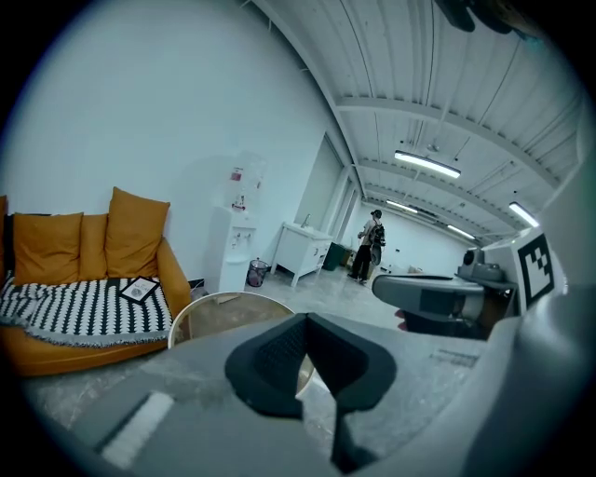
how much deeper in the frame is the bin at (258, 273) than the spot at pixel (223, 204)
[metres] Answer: 0.544 m
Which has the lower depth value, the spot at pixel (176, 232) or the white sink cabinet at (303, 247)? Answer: the spot at pixel (176, 232)
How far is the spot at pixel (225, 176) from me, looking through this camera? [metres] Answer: 1.052 m
